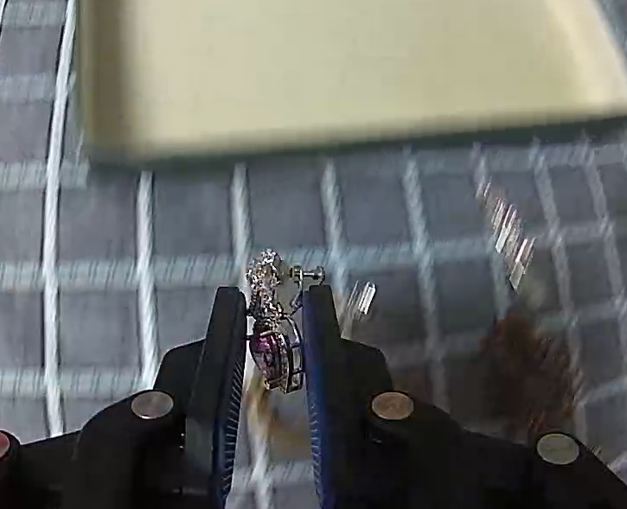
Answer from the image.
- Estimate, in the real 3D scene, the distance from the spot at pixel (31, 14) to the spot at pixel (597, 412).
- 34.0 centimetres
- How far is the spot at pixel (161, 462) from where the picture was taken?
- 7.3 centimetres
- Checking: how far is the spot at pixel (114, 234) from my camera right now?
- 20.0 centimetres
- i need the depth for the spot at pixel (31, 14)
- 20.9 centimetres
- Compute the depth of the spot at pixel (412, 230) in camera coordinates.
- 23.1 centimetres
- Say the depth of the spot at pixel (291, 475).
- 19.7 centimetres
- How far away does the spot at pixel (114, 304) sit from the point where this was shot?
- 19.4 centimetres
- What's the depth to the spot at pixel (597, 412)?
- 23.5 centimetres
